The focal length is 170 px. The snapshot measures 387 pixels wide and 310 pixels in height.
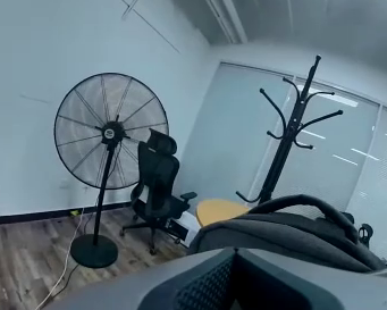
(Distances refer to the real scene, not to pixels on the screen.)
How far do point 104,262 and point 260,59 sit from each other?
9.182ft

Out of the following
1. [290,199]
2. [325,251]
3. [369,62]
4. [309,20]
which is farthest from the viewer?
[309,20]

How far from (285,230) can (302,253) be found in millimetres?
34

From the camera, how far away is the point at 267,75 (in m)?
1.973

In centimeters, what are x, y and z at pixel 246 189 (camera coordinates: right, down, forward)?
(62.7, 40.7, 193.5)

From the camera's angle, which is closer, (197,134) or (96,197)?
(96,197)

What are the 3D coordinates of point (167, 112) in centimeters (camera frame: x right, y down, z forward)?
(-33.8, -54.7, 219.7)

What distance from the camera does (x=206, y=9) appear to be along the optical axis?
2.109 meters

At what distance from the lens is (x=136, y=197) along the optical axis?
1.647 m

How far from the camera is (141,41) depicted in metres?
1.656

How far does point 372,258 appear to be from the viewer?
9.6 cm

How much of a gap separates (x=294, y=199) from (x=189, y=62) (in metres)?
2.415

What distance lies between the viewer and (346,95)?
1432mm

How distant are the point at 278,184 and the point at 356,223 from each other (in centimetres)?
101.1

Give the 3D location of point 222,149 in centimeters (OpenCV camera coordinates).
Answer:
(35.8, -7.6, 217.0)

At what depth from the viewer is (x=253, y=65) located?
2.057 meters

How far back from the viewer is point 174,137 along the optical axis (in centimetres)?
238.9

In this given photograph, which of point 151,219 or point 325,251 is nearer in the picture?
point 325,251

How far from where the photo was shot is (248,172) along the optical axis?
195.5 cm

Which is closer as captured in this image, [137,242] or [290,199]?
[290,199]

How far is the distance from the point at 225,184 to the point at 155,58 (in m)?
1.701

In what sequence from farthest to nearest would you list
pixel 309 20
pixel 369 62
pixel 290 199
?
pixel 309 20 > pixel 369 62 > pixel 290 199

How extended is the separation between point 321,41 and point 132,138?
8.149 feet
